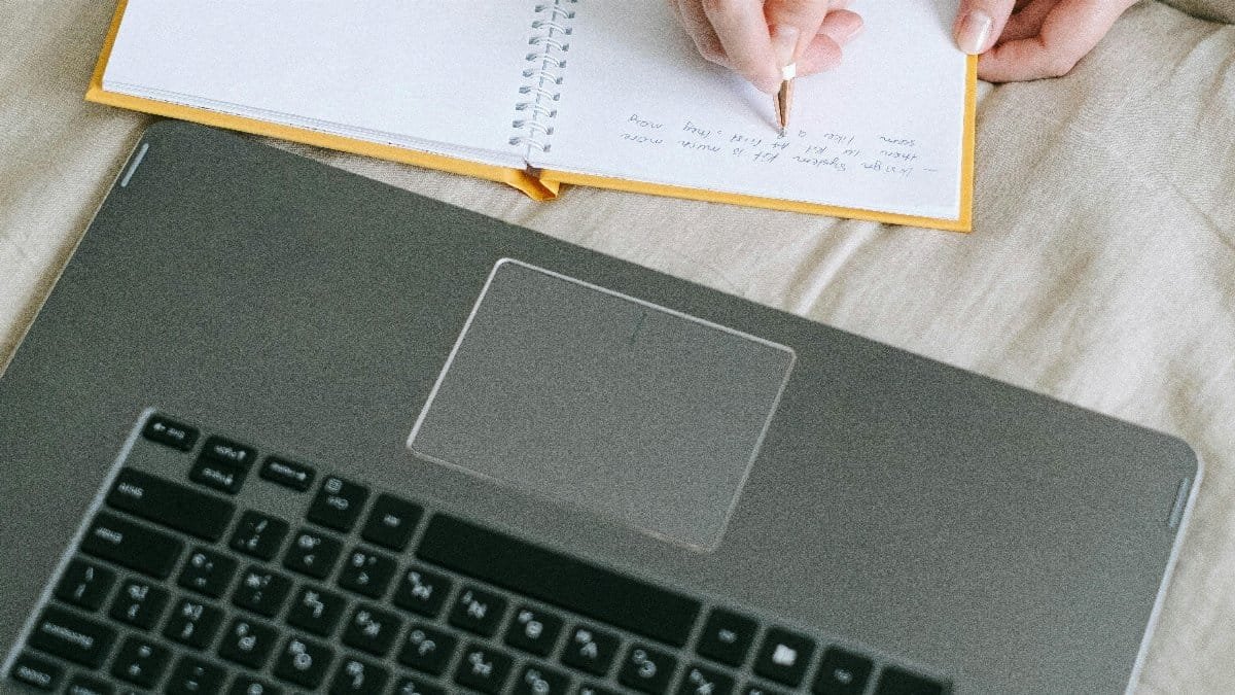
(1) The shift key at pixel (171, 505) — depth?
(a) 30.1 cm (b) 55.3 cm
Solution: b
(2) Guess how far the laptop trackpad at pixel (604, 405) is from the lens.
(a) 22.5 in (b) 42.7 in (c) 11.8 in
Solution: a
